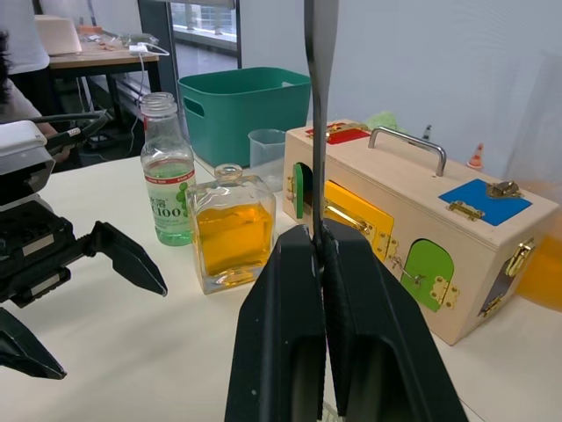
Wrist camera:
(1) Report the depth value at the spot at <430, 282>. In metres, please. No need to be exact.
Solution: 0.34 m
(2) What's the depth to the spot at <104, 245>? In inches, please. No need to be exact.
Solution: 11 in
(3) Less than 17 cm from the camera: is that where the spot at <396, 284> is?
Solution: yes
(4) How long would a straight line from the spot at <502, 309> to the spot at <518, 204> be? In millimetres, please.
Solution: 134 mm
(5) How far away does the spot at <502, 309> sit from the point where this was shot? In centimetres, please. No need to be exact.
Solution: 39 cm
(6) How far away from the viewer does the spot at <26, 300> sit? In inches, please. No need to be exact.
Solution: 9 in
